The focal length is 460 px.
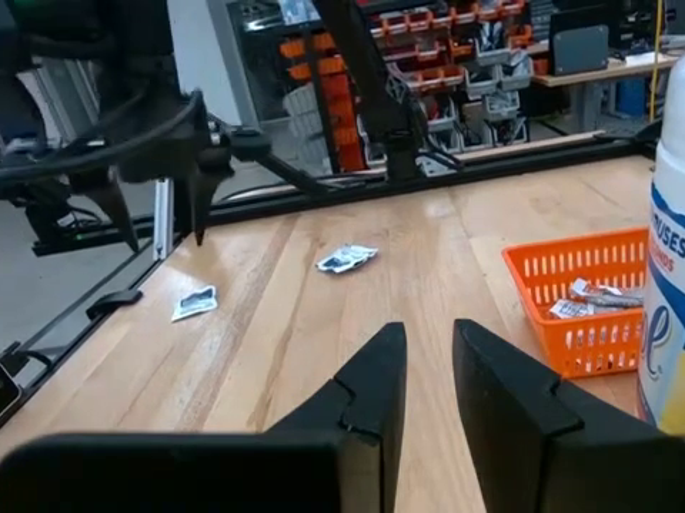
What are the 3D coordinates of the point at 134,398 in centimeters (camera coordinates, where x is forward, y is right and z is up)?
(39.3, -17.1, -11.7)

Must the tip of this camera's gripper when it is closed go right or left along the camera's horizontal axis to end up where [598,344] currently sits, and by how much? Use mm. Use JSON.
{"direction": "right", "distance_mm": 144}

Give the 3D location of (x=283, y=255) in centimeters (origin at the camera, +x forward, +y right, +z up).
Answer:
(60.3, -7.5, 0.1)

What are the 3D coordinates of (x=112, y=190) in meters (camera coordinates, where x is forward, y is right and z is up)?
(0.355, -0.170, 0.049)

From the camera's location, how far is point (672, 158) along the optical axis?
0.117 meters

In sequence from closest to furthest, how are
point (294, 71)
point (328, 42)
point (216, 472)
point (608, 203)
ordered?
point (216, 472)
point (608, 203)
point (328, 42)
point (294, 71)

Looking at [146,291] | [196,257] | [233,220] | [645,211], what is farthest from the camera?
[233,220]

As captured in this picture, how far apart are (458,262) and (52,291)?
3.112 m

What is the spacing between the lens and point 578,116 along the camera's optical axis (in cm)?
241.8

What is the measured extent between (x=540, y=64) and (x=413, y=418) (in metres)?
2.384

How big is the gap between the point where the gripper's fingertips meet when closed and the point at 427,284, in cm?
35.7

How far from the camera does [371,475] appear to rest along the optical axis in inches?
1.89

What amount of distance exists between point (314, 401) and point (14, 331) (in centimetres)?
301.9

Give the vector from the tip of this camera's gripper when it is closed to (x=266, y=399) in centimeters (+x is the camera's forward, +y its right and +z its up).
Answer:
(24.7, -7.6, -9.0)

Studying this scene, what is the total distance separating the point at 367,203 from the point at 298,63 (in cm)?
269.2

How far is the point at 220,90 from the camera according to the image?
4394 mm

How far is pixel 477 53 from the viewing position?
2129 millimetres

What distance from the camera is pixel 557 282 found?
1.183 ft

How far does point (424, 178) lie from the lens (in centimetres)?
72.5

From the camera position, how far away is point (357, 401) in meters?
0.066

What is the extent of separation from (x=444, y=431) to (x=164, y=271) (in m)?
0.478

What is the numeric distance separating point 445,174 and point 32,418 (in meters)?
0.591

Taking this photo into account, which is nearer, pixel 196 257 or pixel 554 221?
pixel 554 221

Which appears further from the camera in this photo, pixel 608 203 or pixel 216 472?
pixel 608 203

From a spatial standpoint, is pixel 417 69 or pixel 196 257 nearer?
pixel 196 257

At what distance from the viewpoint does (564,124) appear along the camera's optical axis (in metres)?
2.571

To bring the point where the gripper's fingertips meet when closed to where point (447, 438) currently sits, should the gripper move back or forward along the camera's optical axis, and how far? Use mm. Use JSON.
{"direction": "forward", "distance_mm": 174}
